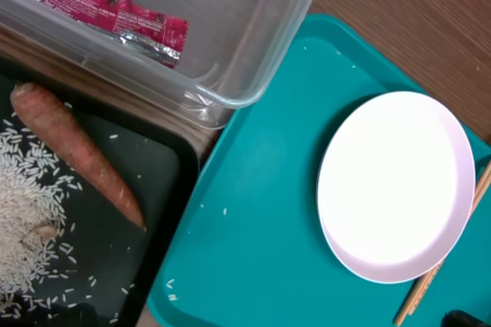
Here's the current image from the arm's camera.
<question>Assuming the black tray at (120,252) stays put, should the carrot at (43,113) be carried down or up in the picture to reach it?</question>
<answer>down</answer>
<question>Pick the carrot as your reference: is the black tray at (120,252) to the left or to the right in the frame?</question>
<answer>right</answer>
<question>Fingers open to 4 centimetres. Is the carrot too wide for them? (Y/N)</question>
<answer>N</answer>
